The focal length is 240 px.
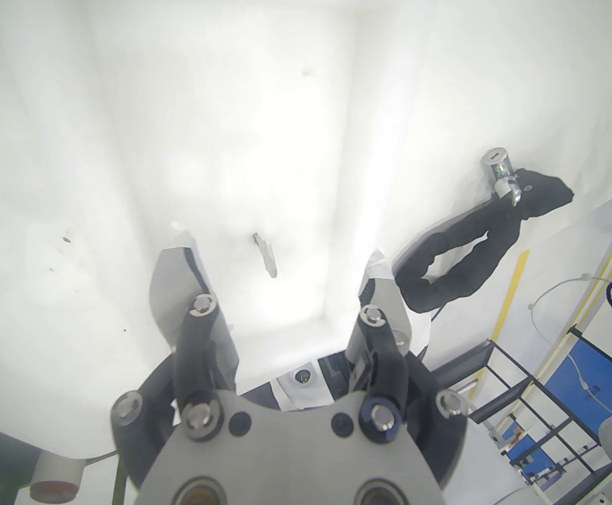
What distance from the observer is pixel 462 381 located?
7.534ft

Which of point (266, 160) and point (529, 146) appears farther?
point (529, 146)

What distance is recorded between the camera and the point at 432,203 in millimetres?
232

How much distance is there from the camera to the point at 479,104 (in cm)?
19.3

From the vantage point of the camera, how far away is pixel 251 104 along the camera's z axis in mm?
124

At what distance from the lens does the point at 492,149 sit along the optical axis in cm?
21.9

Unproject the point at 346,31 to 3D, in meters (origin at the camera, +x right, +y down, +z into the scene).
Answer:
(0.021, -0.114, 0.122)

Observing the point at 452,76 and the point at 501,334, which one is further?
the point at 501,334

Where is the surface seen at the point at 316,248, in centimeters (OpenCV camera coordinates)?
(0.9, -0.3, 19.3)

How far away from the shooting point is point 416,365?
0.276ft

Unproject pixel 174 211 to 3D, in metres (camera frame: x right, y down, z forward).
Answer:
(-0.078, -0.025, 0.140)

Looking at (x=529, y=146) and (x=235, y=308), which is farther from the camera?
(x=529, y=146)

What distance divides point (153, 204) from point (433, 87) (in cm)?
20.4

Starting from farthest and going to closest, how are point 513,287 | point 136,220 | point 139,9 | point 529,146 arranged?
point 513,287, point 529,146, point 136,220, point 139,9

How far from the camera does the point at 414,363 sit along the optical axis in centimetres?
8.5

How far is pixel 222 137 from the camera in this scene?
128 millimetres

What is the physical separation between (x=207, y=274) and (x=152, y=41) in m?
0.132

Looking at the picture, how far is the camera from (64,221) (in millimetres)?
128

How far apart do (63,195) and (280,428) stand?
0.523ft

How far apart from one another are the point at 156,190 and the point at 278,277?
0.346ft

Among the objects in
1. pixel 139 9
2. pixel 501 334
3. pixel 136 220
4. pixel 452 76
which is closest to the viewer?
pixel 139 9

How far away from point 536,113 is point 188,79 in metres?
0.300

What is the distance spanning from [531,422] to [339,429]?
384.2 centimetres
